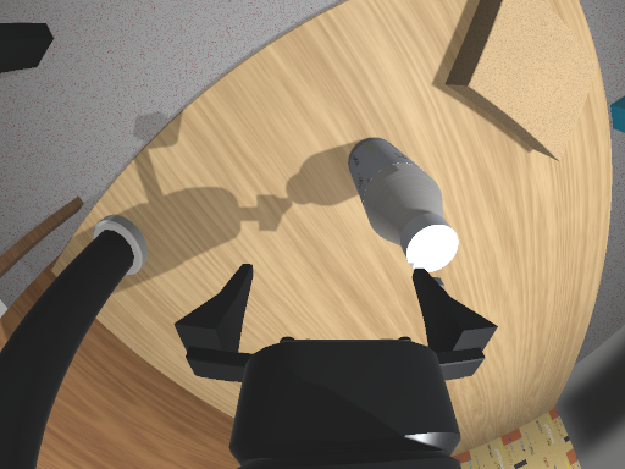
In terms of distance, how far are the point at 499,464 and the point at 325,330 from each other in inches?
53.16

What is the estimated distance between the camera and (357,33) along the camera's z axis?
21.6 cm

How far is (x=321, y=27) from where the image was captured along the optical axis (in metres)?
0.213

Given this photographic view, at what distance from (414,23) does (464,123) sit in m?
0.119

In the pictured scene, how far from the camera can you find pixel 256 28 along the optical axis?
0.926m

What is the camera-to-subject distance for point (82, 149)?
1.151 meters

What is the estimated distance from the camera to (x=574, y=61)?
6.28 inches

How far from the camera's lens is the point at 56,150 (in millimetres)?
1136

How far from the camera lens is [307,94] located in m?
0.248

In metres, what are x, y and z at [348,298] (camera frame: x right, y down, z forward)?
(0.050, 0.089, 0.377)

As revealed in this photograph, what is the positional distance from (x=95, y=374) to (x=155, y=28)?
4.404 feet

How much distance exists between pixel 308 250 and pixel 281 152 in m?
0.124

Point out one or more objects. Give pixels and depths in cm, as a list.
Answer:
- box [525,71]: 17.7 cm
- bottle [402,203]: 15.5 cm

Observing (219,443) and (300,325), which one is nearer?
(300,325)

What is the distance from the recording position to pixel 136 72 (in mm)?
982

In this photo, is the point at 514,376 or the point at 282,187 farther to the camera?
the point at 514,376

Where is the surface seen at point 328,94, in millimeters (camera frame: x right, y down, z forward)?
(16, -136, 248)

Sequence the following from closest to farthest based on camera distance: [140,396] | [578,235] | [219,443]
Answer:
[578,235], [140,396], [219,443]
